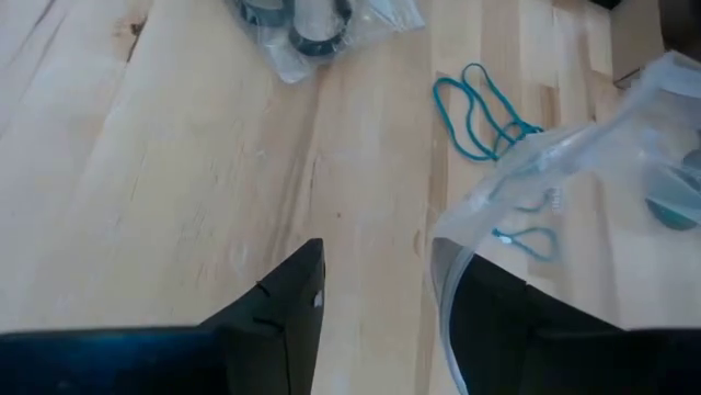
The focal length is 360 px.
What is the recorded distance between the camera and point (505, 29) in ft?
1.126

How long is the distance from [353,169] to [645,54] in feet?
1.047

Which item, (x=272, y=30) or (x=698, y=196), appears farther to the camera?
(x=698, y=196)

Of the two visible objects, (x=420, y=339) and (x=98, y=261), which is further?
(x=420, y=339)

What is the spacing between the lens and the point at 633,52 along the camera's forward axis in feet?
1.159

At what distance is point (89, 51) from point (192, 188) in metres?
0.112

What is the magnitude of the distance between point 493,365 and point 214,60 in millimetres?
251

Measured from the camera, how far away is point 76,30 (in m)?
0.227

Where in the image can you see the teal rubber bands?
(481, 110)

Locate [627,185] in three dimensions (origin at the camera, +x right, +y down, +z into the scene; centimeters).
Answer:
(26.1, -0.9, 33.0)

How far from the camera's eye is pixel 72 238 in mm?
194

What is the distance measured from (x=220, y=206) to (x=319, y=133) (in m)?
0.085

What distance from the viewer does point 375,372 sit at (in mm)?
219

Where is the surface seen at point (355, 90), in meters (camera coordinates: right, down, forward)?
(0.004, -0.081, 0.274)

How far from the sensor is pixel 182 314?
0.199 m

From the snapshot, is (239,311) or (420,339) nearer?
(239,311)

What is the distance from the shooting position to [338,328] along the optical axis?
8.68 inches

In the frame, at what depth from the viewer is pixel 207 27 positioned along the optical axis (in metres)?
0.253
